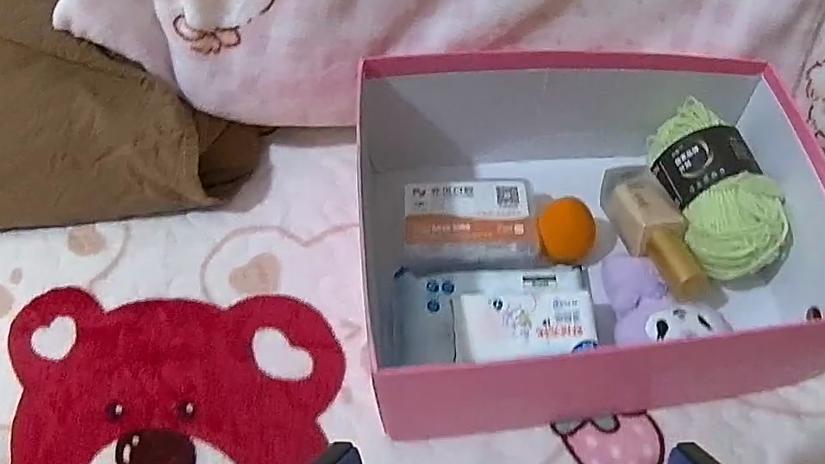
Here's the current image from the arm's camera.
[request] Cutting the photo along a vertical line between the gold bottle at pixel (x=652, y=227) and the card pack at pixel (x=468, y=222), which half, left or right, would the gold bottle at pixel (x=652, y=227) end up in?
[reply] Right.
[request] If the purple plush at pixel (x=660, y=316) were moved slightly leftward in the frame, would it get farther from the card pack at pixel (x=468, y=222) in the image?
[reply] No.
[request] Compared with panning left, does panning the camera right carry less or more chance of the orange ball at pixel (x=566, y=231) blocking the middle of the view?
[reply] More.
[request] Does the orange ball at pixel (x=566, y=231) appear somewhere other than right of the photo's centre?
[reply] No.
